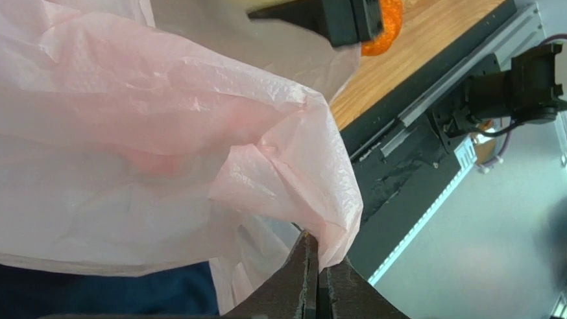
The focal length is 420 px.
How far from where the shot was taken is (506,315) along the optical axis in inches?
24.80

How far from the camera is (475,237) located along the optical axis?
1.921 ft

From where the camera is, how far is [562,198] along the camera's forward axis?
77.2 cm

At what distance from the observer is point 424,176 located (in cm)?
52.1

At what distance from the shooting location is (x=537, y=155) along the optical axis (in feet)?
2.345

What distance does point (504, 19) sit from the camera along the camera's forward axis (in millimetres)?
704

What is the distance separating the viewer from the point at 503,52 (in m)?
0.662

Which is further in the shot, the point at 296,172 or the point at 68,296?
the point at 68,296

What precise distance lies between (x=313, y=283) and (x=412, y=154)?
443mm

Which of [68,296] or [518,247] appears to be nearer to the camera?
[68,296]

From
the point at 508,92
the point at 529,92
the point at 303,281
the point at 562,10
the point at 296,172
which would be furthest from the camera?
the point at 562,10

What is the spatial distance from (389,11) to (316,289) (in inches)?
13.21

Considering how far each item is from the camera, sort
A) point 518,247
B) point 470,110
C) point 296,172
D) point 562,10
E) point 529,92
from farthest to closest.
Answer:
point 562,10 → point 518,247 → point 470,110 → point 529,92 → point 296,172

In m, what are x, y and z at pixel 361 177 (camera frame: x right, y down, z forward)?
(0.087, 0.021, 0.462)

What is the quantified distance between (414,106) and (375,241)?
181 millimetres

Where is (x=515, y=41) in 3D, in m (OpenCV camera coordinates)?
(0.391, -0.199, 0.689)

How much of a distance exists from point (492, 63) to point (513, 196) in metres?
0.217

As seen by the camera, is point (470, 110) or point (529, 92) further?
point (470, 110)

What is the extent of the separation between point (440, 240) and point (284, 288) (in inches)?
19.44

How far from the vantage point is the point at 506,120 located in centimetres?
62.0

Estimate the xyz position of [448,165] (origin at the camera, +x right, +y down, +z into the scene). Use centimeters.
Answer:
(22.4, 0.8, 55.3)

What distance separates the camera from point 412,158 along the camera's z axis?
0.512m

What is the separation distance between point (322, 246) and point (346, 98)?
0.352 metres
